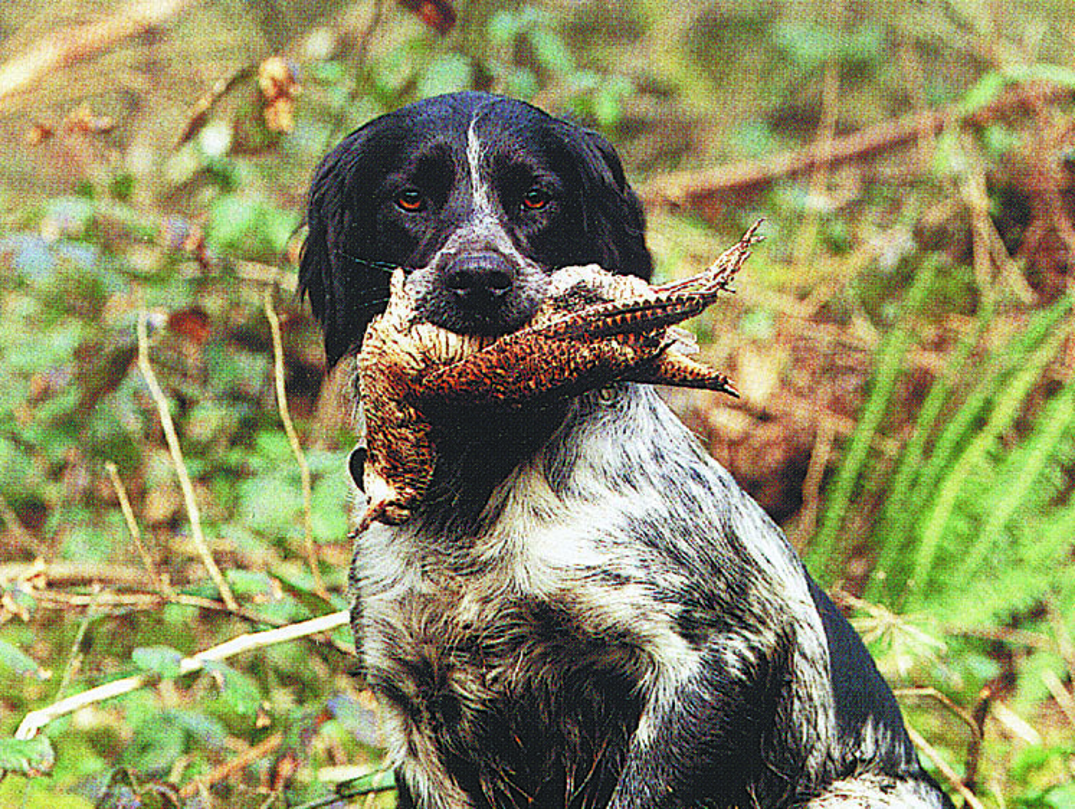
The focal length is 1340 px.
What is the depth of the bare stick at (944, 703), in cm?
407.0
